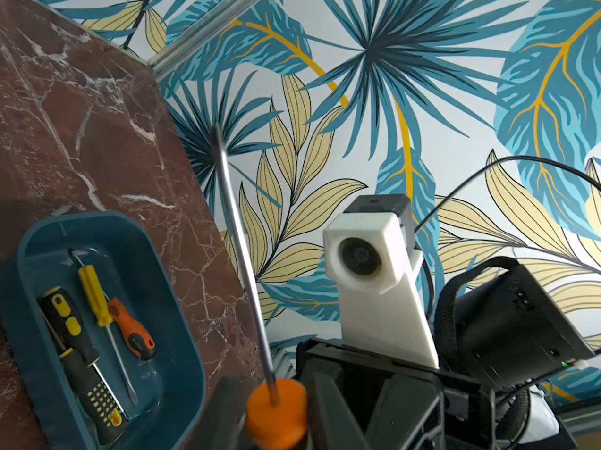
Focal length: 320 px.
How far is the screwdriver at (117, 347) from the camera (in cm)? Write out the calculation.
True span ~ 16.0 cm
Opposite edges: (83, 263), (137, 397)
Span in the image = sqrt((137 - 83)**2 + (397 - 263)**2) = 144 px
Depth = focal length * true span / span in the image = 320 * 16.0 / 144 = 35.6 cm
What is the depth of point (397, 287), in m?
0.151
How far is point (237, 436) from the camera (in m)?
0.076
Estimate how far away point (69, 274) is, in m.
0.363
